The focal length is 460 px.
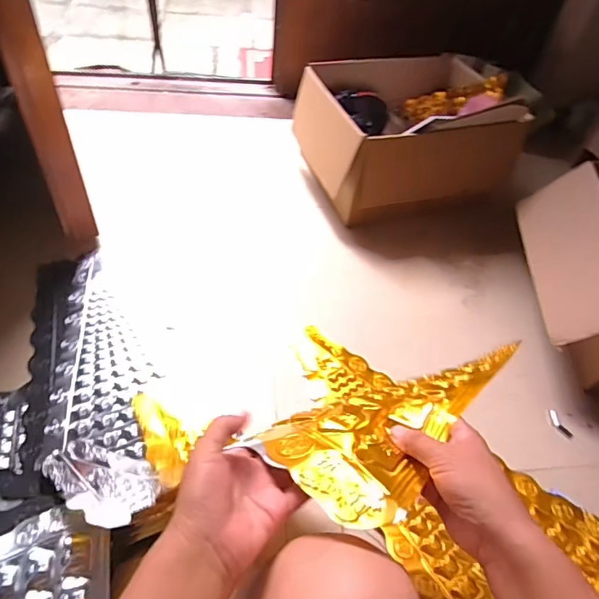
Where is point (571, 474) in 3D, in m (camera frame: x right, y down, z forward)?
(0.553, 0.356, 0.943)

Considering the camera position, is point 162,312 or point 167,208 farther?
point 167,208

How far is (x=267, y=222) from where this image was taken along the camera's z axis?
137.7cm

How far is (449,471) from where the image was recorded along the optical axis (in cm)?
36.1

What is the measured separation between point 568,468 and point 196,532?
0.907m

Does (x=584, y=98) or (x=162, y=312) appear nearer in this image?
(x=162, y=312)

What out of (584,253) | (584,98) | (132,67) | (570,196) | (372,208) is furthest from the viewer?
(132,67)

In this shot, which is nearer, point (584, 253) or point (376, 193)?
point (584, 253)

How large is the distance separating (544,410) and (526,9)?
1.341 metres

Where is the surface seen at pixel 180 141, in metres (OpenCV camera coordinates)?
(-0.408, -0.542, 1.595)

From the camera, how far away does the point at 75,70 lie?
1.835 metres

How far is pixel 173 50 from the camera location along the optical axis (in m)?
2.226

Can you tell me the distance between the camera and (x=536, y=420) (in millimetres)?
1003

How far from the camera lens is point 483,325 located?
109.3 centimetres

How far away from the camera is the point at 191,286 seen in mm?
1135

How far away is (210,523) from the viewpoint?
0.320 metres

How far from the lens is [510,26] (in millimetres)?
1593

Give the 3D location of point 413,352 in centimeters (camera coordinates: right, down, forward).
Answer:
(26.2, 12.2, 106.6)

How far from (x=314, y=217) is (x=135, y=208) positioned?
521mm

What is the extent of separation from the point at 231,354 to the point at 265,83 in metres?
1.276

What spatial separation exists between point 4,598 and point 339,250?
3.252 feet

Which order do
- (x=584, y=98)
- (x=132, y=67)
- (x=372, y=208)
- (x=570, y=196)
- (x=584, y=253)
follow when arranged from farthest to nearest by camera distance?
(x=132, y=67)
(x=584, y=98)
(x=372, y=208)
(x=570, y=196)
(x=584, y=253)

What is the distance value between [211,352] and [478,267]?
0.756 metres
